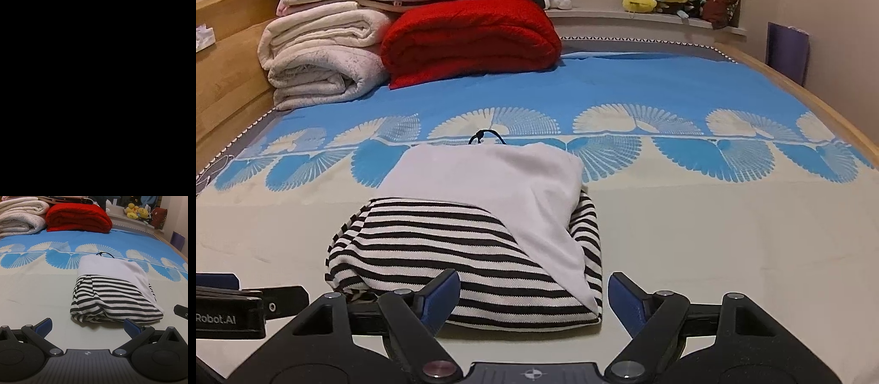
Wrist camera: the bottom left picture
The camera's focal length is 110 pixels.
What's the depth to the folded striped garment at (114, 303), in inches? That's 9.9 in.
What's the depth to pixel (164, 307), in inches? That's 14.5 in.
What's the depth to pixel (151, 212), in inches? That's 51.4 in.
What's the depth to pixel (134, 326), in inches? That's 4.3 in.
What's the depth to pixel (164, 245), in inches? That's 40.8 in.
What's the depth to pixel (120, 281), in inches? That's 12.3 in.
